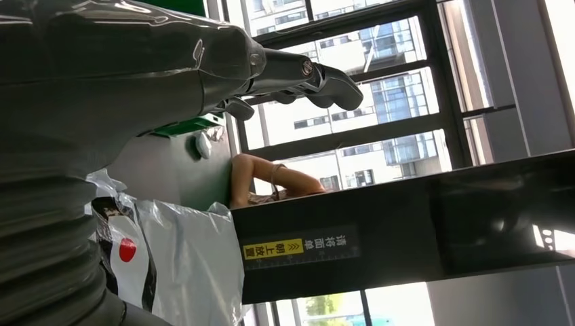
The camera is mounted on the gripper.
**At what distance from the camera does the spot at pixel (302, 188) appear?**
878 millimeters

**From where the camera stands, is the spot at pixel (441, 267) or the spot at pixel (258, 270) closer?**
the spot at pixel (441, 267)

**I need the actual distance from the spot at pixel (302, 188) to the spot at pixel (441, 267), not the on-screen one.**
535 millimeters

